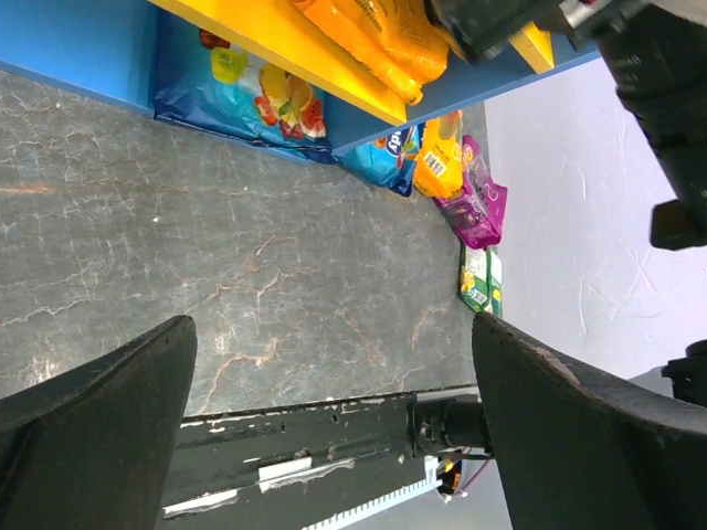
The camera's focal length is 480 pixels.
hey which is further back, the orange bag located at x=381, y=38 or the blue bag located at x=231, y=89 blue bag
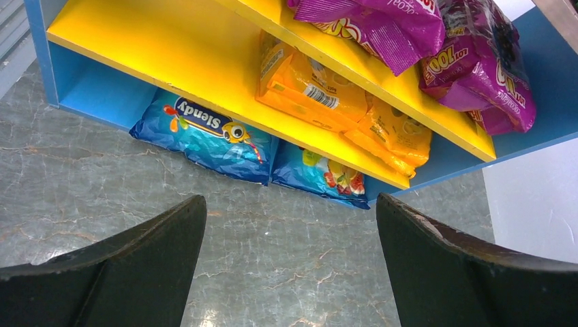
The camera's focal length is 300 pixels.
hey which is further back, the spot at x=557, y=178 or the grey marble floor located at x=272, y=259 spot at x=557, y=178
